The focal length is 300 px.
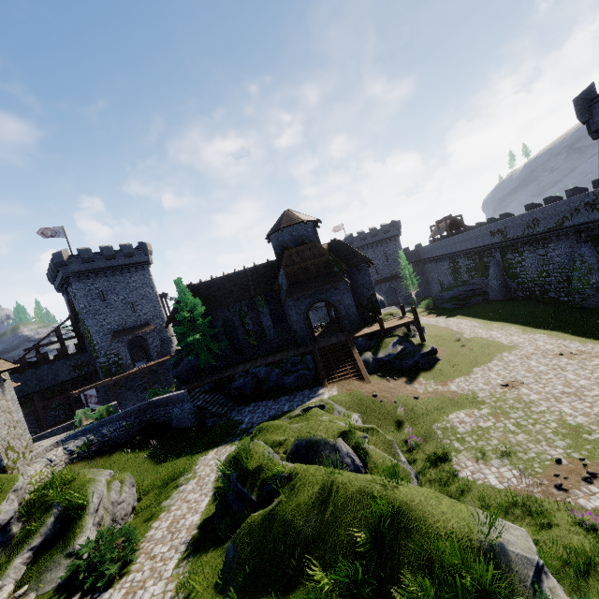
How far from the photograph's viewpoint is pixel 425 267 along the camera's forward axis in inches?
2547

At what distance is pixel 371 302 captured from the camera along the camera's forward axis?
31.0 m

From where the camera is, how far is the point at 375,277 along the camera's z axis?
2483 inches

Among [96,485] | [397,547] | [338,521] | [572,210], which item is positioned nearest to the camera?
[397,547]

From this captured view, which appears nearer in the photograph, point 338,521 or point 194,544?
point 338,521

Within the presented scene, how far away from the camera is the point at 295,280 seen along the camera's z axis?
27906mm

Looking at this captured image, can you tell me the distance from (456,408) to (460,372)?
545 centimetres

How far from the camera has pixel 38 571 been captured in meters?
9.30

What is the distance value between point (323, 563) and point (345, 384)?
14667 mm

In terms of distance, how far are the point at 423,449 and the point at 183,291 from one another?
917 inches

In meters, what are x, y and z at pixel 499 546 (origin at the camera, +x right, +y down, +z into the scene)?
(4.11, 5.07, 6.16)

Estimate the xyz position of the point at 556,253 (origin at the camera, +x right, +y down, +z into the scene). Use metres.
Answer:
(27.17, -4.90, 31.67)

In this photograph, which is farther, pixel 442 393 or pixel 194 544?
pixel 442 393

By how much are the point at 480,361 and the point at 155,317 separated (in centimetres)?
4123

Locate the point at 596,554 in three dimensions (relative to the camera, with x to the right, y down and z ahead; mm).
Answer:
(7825, 6716, 7887)

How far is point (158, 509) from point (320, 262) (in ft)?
69.5

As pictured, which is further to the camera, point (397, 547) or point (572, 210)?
point (572, 210)

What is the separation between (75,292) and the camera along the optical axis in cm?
3847

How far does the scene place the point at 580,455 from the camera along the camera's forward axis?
38.3ft

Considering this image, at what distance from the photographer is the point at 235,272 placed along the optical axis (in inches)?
1276

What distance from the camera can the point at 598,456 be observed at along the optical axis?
11.4m

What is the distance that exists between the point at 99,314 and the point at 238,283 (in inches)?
861

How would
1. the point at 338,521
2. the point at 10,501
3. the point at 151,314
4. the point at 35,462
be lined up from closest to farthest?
the point at 338,521
the point at 10,501
the point at 35,462
the point at 151,314
